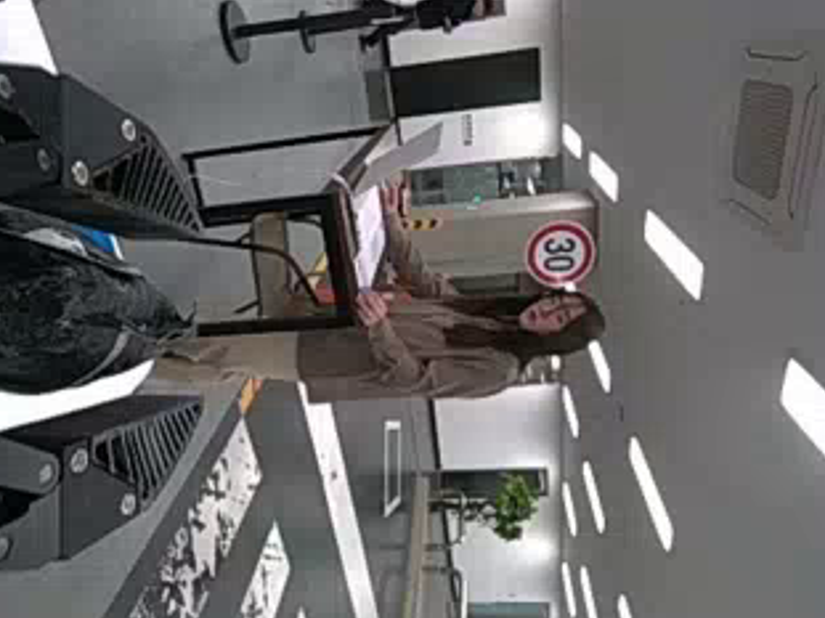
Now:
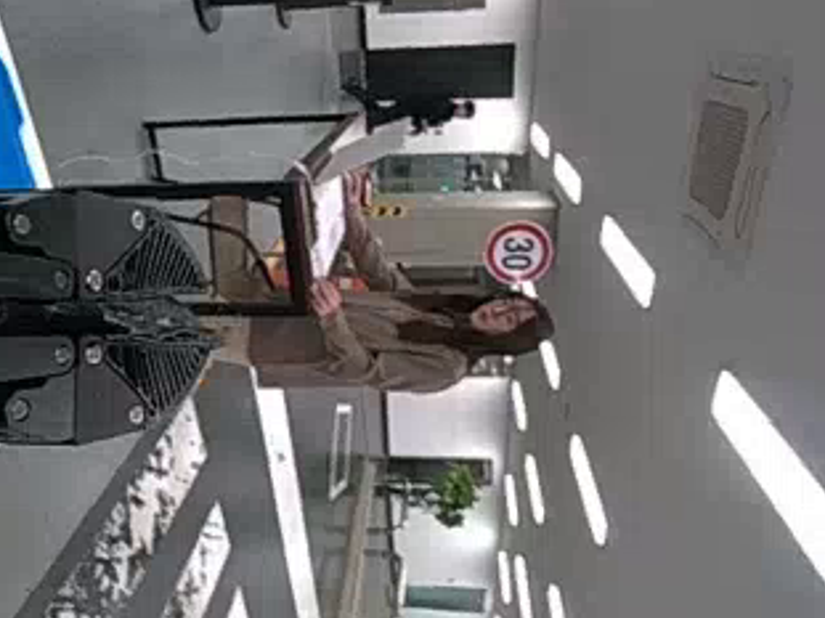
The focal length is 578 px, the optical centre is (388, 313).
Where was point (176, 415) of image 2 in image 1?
[229, 437]
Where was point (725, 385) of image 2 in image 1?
[794, 374]
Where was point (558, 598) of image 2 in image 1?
[627, 608]
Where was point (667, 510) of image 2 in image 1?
[738, 510]
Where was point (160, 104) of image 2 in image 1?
[197, 135]
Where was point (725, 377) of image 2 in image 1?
[793, 366]
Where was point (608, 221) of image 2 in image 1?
[651, 215]
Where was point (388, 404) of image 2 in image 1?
[437, 418]
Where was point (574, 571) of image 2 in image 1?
[641, 579]
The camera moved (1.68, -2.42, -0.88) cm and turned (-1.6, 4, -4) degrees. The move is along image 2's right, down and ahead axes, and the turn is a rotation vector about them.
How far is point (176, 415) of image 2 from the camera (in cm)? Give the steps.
In image 1: (229, 437)
Lens distortion: small
With the camera's turn undone = (229, 437) rotated by (1.6, -4, 4) degrees = (178, 410)
Parallax in y = 410 − 415 = -5 px, too small to triangulate
Depth by eye ≈ 276.2 cm
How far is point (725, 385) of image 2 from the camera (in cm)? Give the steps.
In image 1: (794, 374)
Lens distortion: small
With the camera's turn undone = (794, 374) rotated by (1.6, -4, 4) degrees = (731, 381)
Parallax in x = 731 − 725 = 6 px, too small to triangulate
Depth by eye ≈ 300.4 cm
